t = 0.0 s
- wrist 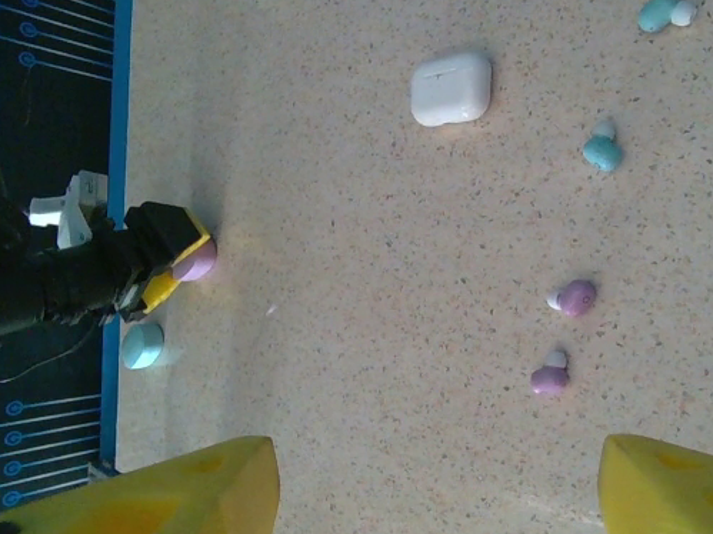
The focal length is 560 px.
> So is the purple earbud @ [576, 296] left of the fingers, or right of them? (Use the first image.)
Right.
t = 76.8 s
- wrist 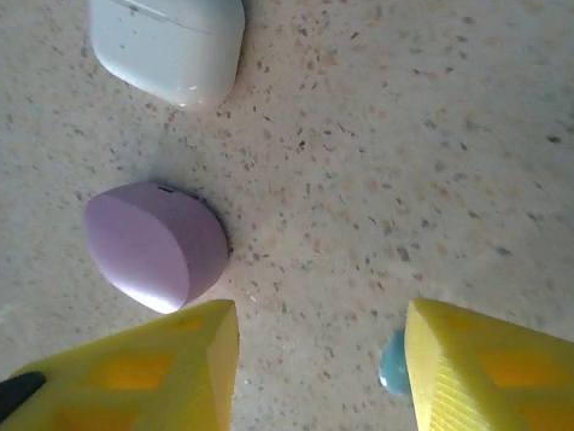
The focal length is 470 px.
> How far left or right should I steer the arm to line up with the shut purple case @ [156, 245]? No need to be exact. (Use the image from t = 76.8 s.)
Left 6 cm.
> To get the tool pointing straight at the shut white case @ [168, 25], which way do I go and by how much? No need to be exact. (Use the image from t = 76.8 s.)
Left 4 cm / up 4 cm.
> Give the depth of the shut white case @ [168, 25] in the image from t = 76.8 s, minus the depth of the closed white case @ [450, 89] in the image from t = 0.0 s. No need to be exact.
-22 cm.
